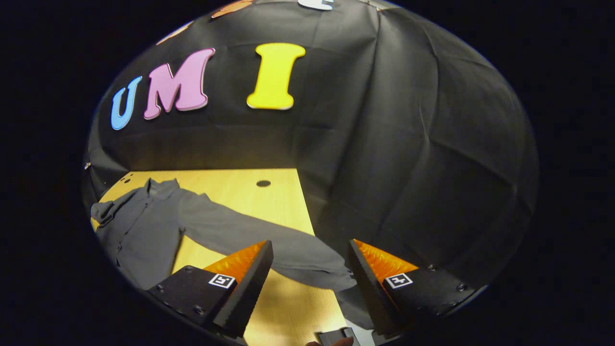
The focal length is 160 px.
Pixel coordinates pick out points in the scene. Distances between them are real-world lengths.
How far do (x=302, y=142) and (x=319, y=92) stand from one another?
0.24 meters

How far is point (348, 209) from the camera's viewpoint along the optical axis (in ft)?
1.99

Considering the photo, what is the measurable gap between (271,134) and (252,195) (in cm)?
27.4

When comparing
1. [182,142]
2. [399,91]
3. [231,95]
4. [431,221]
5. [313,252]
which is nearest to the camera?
[313,252]

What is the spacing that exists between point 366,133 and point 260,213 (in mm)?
470

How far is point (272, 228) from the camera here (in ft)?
1.10

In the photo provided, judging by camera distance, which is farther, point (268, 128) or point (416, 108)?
point (268, 128)

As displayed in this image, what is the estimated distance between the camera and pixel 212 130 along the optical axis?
49.3 cm

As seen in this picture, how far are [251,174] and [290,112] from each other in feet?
1.05

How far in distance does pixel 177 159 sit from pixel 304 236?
68.8 cm

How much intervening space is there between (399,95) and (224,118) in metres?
0.62

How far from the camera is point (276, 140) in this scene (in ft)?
1.95

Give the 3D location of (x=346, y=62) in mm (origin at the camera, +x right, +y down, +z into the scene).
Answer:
(143, -492, 417)

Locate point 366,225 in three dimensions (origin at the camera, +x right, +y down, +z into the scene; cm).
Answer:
(21.7, 20.4, 52.0)

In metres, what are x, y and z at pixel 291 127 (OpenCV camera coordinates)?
(-0.066, -0.219, 0.565)

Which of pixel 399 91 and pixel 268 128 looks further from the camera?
pixel 268 128

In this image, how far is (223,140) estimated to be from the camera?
21.13 inches

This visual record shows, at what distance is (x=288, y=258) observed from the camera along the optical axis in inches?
10.02

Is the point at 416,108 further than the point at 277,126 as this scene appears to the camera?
No

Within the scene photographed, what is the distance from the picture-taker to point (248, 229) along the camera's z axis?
1.052ft

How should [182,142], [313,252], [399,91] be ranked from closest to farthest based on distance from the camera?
[313,252]
[399,91]
[182,142]

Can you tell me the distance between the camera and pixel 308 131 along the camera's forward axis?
593 millimetres

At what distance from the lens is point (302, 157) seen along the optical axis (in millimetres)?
671
